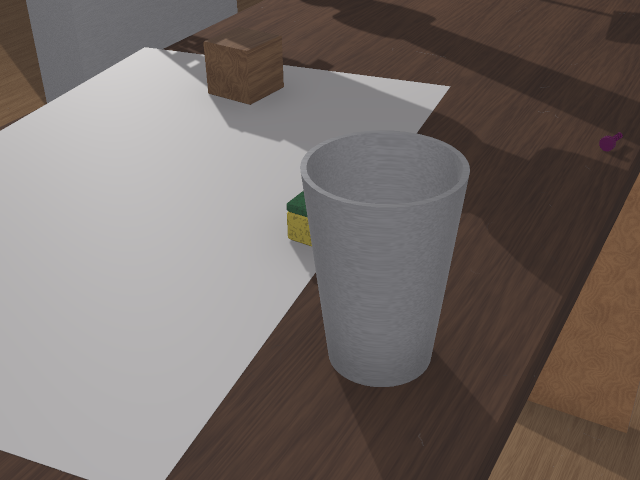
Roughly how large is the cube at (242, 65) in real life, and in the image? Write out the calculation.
True span ~ 7.0 cm
Opposite edges: (206, 68), (282, 63)
Span in the image = sqrt((282 - 206)**2 + (68 - 63)**2) = 76 px
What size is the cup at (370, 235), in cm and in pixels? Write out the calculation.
True span ~ 13.0 cm
Opposite edges: (342, 375), (392, 131)
Span in the image = sqrt((392 - 342)**2 + (375 - 131)**2) = 249 px
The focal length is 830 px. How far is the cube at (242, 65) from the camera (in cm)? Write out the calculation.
Depth = focal length * true span / span in the image = 830 * 7.0 / 76 = 76.4 cm
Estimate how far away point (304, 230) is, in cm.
54.2
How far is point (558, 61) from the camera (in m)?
0.835
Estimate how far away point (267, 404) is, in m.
0.422
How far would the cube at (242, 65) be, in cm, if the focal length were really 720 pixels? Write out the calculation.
Depth = focal length * true span / span in the image = 720 * 7.0 / 76 = 66.3 cm
